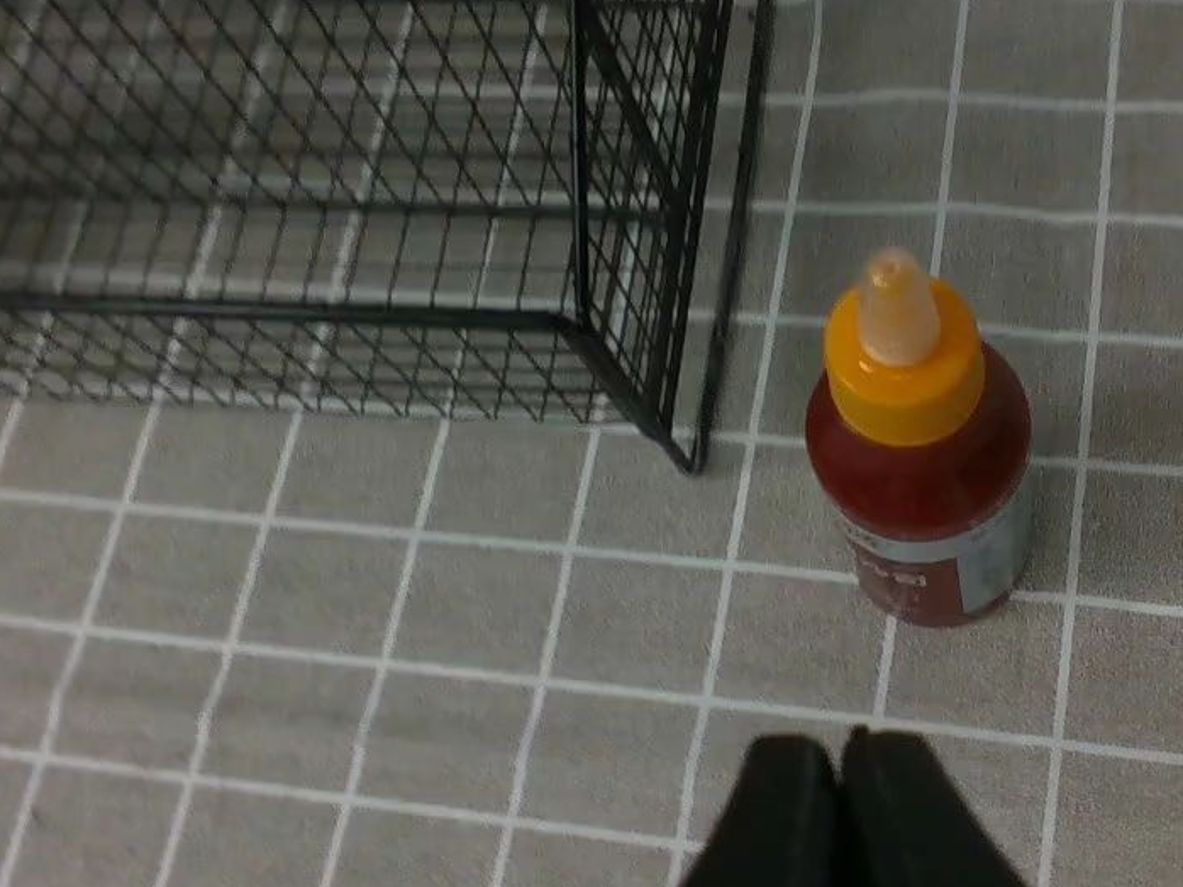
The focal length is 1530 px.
For the orange cap at (905,348), the width is 3.4 cm.
From the look of it, the orange cap at (905,348) is 29.9 cm from the camera.
